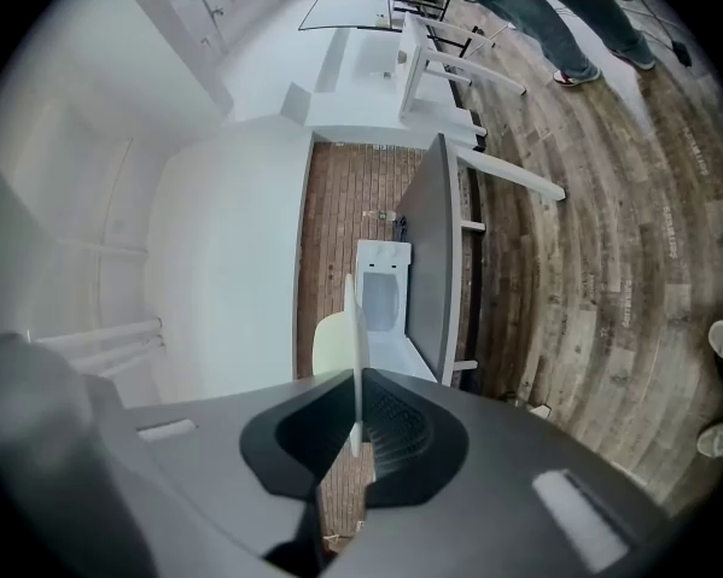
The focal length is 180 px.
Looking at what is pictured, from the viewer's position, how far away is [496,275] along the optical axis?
115.9 cm

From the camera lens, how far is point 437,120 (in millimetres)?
1075

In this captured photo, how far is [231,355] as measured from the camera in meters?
1.191

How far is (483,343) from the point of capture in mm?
1261

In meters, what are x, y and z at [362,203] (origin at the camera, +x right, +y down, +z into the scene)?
(0.008, -0.647, 1.293)

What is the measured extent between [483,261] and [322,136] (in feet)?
5.424

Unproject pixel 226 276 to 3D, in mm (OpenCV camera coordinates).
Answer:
(-995, -82, 1166)

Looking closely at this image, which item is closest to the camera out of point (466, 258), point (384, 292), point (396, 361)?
point (396, 361)

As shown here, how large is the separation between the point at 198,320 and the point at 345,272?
1260mm

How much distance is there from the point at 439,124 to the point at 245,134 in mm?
1623

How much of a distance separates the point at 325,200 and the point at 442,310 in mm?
1183

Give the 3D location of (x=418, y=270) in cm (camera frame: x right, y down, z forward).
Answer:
(23.7, -7.5, 74.0)

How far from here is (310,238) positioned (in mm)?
1295

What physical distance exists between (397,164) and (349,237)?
736 mm

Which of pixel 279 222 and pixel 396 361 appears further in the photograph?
pixel 279 222

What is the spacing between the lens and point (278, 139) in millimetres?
1123

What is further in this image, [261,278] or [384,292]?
[261,278]

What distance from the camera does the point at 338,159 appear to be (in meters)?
1.274

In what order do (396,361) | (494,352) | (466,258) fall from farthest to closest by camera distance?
(466,258) → (494,352) → (396,361)

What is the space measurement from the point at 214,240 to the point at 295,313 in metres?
0.856

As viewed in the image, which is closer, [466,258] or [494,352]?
[494,352]

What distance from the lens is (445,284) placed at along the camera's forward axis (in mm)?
508

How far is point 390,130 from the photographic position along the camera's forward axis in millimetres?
1110
